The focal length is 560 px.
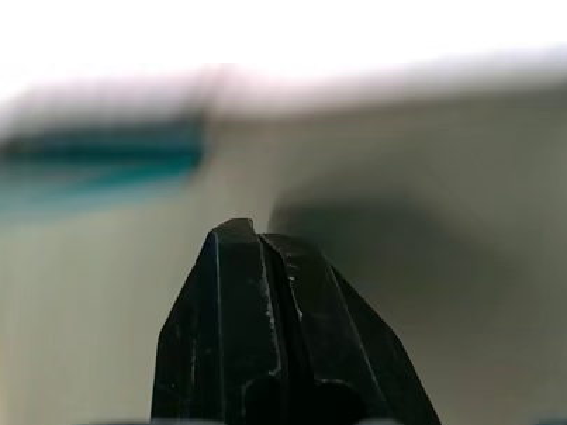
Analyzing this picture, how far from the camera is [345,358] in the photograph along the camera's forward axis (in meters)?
0.063

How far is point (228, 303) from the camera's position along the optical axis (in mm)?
65

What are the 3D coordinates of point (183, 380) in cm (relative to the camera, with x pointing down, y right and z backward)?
(2.0, -1.2, -6.5)

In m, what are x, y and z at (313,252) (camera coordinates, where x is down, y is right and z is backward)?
(0.006, 0.004, -0.080)

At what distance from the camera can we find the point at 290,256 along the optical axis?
7.8cm

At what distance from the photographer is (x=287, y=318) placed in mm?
68

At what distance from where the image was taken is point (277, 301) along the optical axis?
0.071 metres

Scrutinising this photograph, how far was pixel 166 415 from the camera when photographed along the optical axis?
65 mm

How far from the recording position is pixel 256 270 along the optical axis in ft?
0.234

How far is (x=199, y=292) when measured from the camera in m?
0.072

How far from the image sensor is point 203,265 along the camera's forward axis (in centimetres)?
7.5
